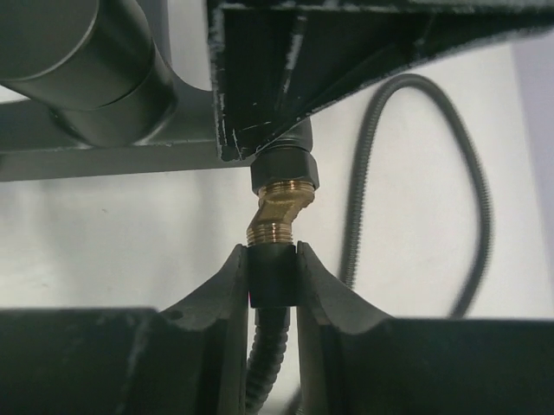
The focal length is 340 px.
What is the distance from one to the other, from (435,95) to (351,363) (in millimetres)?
403

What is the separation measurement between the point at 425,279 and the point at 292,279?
0.275 meters

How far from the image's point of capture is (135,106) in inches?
5.05

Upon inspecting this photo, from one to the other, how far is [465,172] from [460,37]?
0.353 m

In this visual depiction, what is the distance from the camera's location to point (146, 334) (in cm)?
3.9

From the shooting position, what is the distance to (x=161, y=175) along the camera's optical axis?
23.7 centimetres

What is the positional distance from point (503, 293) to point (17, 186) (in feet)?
1.699

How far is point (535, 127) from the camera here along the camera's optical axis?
1.618ft

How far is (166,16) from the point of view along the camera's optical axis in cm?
24.4

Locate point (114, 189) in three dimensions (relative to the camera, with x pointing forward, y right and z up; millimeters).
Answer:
(222, -108, 15)

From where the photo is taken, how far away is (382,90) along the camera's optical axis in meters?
0.339

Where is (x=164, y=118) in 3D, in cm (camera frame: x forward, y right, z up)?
(14.7, -5.0, 4.1)

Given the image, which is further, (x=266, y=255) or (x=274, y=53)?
(x=266, y=255)

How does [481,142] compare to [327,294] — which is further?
[481,142]

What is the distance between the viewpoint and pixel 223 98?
11.3cm

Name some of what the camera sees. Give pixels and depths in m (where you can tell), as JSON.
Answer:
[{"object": "hose connector", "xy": [272, 277], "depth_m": 0.133}, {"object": "brass thread", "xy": [279, 208]}]

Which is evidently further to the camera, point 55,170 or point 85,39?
point 55,170

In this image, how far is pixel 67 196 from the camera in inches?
8.22
